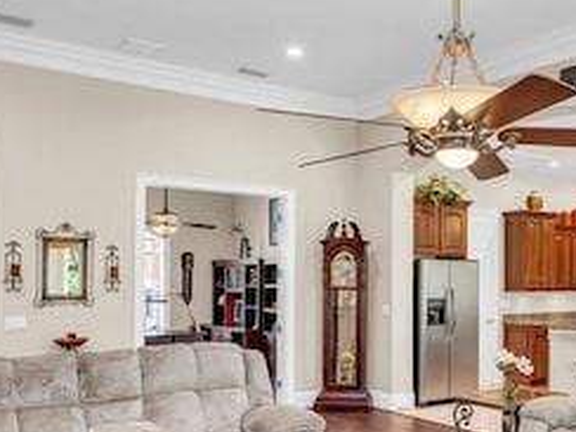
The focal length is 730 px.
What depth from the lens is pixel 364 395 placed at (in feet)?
25.6

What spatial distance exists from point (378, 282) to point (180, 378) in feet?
11.9

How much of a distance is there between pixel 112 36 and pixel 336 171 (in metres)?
2.76

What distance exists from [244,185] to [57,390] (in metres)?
3.54

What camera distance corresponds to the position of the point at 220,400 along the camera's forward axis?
4.75 metres

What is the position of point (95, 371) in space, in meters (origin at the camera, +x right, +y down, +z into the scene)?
(-1.10, 0.94, 4.59)

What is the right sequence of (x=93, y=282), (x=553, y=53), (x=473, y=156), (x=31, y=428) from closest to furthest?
(x=473, y=156)
(x=31, y=428)
(x=553, y=53)
(x=93, y=282)

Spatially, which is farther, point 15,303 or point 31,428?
point 15,303

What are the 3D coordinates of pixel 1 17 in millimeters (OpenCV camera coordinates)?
(-2065, -1457, 6193)

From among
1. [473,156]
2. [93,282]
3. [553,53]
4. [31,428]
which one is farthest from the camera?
[93,282]

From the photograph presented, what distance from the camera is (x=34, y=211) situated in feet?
22.0

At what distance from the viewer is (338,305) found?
798 cm

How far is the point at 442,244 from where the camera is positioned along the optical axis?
8.44 m

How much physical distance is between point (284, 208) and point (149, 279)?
394 cm

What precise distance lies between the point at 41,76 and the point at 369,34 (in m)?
2.81

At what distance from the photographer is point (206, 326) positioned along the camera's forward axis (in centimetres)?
1080

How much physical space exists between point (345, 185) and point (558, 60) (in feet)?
10.6

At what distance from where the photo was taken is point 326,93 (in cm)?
787

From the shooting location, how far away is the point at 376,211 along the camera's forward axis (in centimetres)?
801

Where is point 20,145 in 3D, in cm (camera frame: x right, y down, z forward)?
(-212, -55, 668)

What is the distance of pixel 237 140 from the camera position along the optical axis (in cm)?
759

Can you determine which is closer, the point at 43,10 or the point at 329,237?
the point at 43,10

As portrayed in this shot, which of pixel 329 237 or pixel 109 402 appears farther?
pixel 329 237
